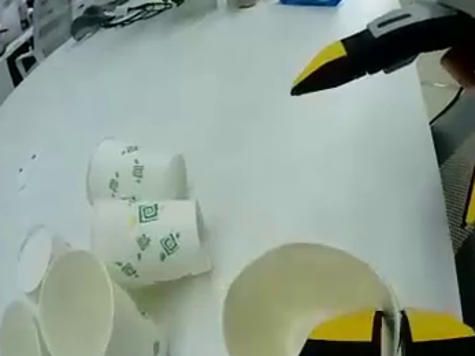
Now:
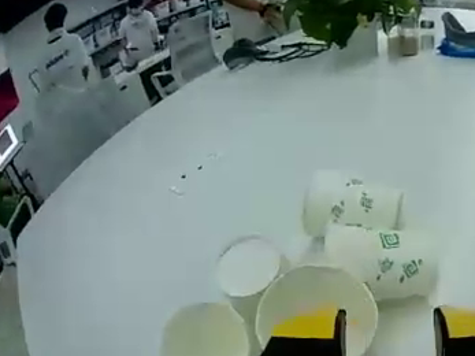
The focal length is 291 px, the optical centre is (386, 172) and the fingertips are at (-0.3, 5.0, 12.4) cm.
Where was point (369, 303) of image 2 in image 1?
[110, 289]
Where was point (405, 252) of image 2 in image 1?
[164, 225]
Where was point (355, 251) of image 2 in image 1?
[114, 229]
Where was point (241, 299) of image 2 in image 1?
[31, 295]
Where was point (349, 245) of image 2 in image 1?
[108, 223]
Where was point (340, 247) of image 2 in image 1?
[99, 226]
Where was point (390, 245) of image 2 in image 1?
[148, 218]
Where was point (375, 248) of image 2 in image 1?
[133, 223]
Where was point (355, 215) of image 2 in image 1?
[128, 187]
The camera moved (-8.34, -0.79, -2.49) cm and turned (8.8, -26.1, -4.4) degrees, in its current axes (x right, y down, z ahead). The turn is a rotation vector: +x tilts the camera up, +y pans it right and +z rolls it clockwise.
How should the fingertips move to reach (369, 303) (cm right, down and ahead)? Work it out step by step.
Match in image 1: (110, 289)
Lens distortion: too large to triangulate
Depth ~ 15.4 cm
Right of the camera ~ -1.0 cm
Down from the camera ~ 7.4 cm
From the fingertips = (right, down, depth) - fingertips = (-1.0, 7.4, 15.4) - (-0.3, 5.0, 12.4) = (-0.7, 2.4, 3.0) cm
Is that point where the fingertips would close? no
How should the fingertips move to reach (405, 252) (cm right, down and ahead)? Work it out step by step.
Match in image 1: (164, 225)
Lens distortion: too large to triangulate
Depth ~ 20.8 cm
Right of the camera ~ 1.4 cm
Down from the camera ~ 5.9 cm
From the fingertips = (right, down, depth) - fingertips = (1.4, 5.9, 20.8) - (-0.3, 5.0, 12.4) = (1.7, 0.9, 8.4) cm
Is that point where the fingertips would close? no
